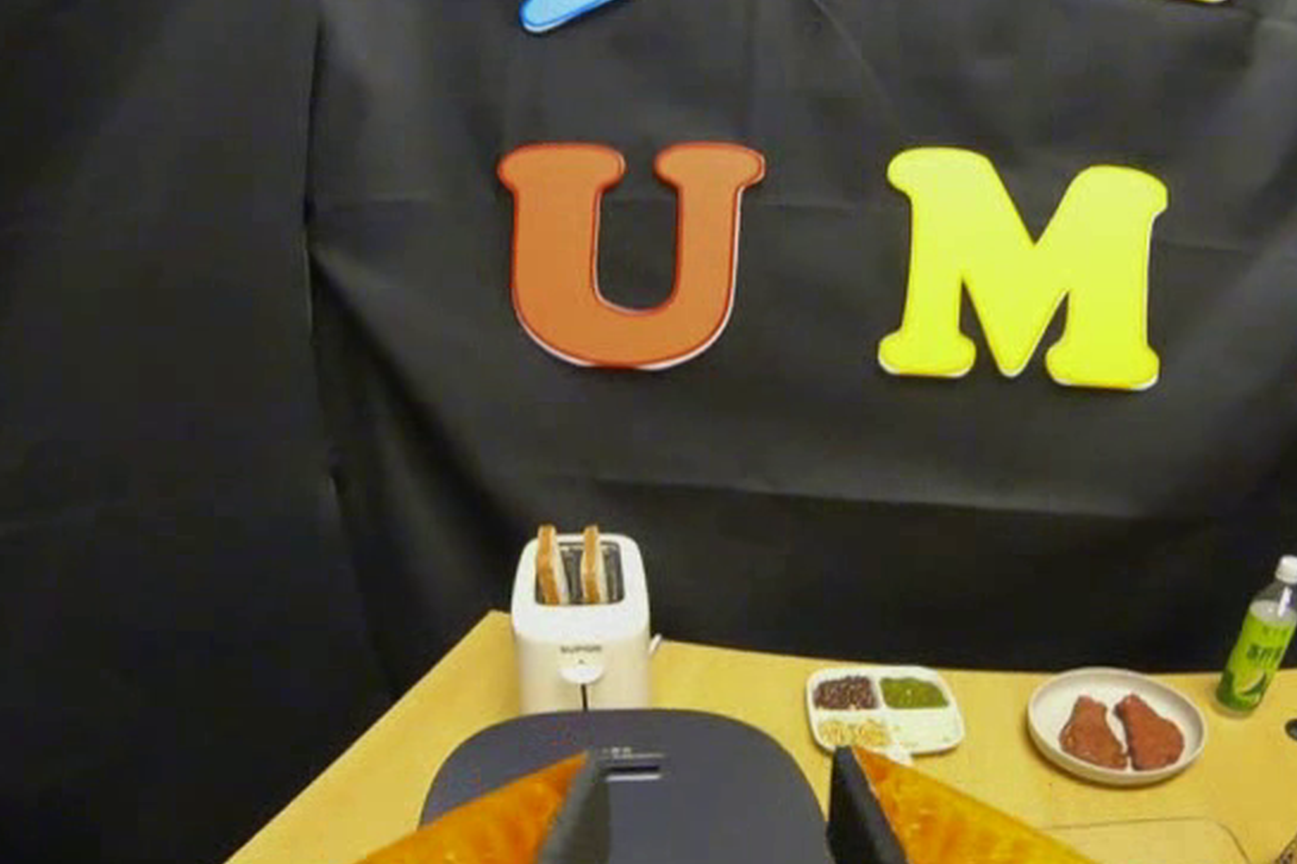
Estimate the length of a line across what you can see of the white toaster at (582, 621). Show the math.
Real span ≈ 11.0 cm
Edges: (512, 625), (650, 619)
Span in pixels = √((650 − 512)² + (625 − 619)²) = 138 px
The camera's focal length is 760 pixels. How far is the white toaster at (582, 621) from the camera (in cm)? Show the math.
Distance from the camera = focal length × real span ÷ span in pixels = 760 × 11.0 ÷ 138 = 60.6 cm
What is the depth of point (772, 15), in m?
0.769
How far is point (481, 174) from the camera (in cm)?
83.1
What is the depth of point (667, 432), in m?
0.864
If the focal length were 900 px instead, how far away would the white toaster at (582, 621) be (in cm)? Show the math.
Distance from the camera = focal length × real span ÷ span in pixels = 900 × 11.0 ÷ 138 = 71.7 cm
